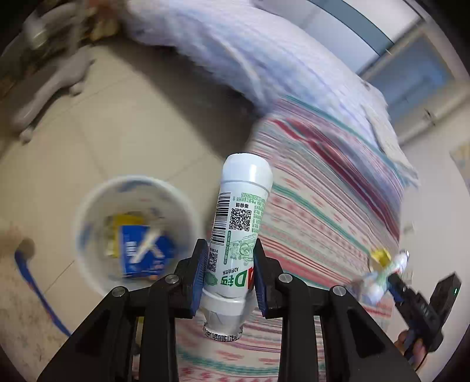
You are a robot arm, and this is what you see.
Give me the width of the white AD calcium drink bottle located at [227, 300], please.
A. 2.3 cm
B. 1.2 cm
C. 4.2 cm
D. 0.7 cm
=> A
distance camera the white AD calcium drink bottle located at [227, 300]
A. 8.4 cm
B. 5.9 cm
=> A
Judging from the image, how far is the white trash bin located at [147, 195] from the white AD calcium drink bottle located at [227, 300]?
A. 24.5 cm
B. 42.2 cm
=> A
